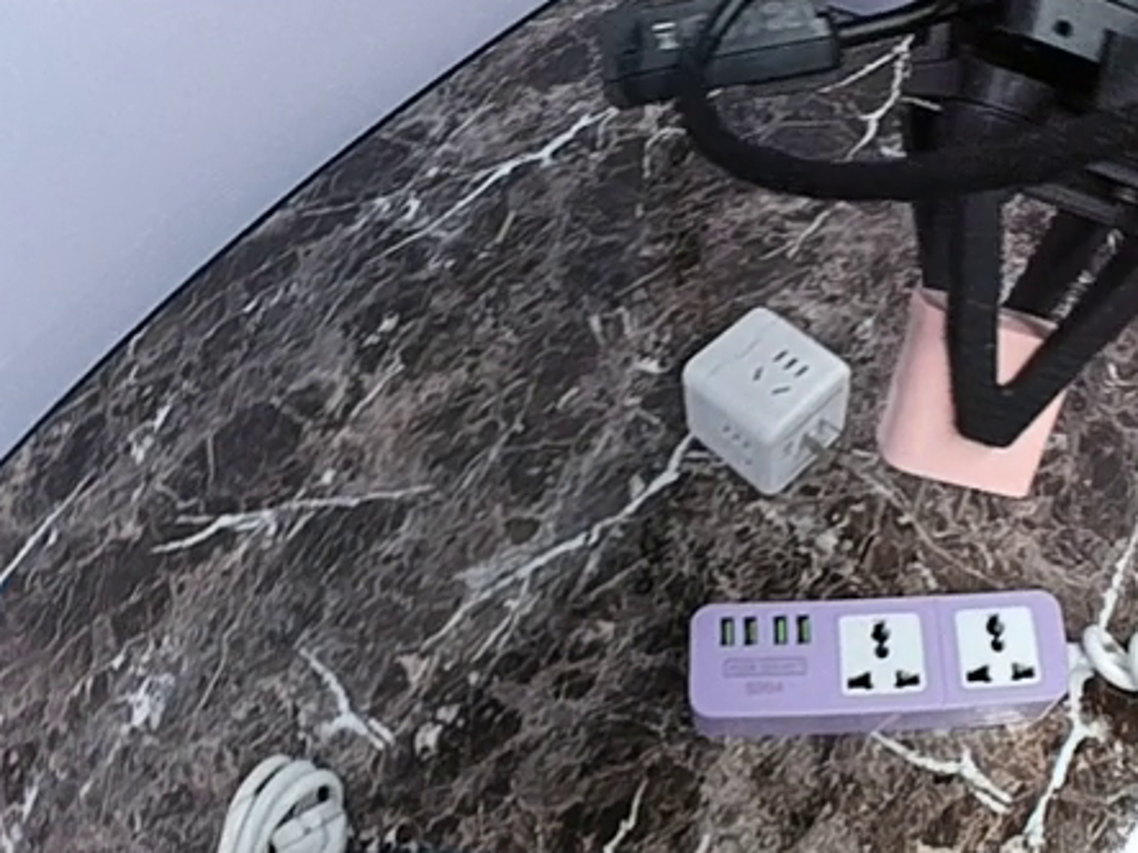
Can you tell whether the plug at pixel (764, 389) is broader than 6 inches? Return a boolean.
False
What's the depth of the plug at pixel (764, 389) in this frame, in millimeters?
Approx. 378 millimeters.
